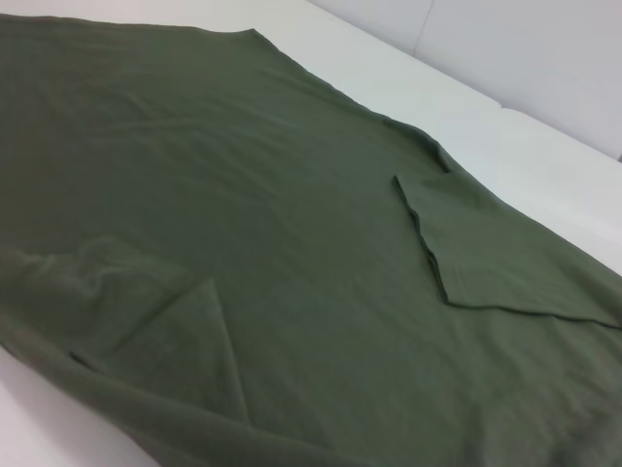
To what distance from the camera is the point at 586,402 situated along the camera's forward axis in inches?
13.92

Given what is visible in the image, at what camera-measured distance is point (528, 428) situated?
1.051ft

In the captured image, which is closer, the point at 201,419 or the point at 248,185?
the point at 201,419

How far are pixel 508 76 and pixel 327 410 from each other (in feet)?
2.535

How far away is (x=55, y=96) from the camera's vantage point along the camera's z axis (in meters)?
0.492

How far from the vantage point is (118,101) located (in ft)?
1.698

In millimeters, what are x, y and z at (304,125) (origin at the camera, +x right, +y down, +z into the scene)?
(0, -114, 599)

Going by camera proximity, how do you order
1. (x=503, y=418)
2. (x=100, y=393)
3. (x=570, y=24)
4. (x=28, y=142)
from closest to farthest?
(x=100, y=393)
(x=503, y=418)
(x=28, y=142)
(x=570, y=24)

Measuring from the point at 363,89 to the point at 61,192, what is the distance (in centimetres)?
47.9

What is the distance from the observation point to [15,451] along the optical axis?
0.229m

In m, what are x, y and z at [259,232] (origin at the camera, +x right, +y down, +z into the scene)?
(-0.031, -0.004, 0.406)

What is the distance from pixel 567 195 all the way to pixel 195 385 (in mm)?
520

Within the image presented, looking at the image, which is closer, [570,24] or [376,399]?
[376,399]

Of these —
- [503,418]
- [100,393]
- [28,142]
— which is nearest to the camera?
[100,393]

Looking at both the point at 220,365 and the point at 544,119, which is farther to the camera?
the point at 544,119

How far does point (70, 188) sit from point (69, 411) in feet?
0.587

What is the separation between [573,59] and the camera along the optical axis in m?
0.852

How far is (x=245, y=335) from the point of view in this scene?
316 millimetres

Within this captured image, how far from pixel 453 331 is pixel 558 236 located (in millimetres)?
216

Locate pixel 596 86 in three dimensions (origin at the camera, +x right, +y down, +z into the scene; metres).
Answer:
(0.410, -0.213, 0.841)

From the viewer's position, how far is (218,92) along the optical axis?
1.976ft

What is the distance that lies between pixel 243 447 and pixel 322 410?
0.156ft

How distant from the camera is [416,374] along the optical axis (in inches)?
12.98
